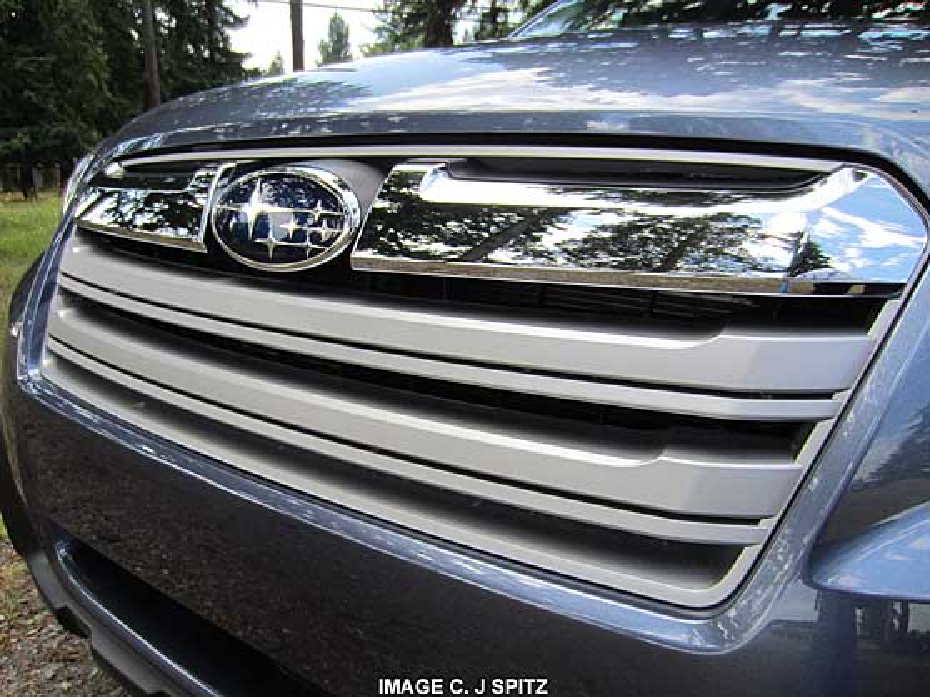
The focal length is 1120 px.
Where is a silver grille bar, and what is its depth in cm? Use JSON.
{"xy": [502, 330], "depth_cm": 81.7}
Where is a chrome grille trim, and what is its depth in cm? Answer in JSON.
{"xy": [490, 150], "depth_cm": 86.1}
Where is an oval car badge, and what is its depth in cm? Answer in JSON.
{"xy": [285, 217], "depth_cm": 93.5}
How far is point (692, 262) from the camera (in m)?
0.77
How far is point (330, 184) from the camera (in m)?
0.92
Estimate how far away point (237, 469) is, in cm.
96.0
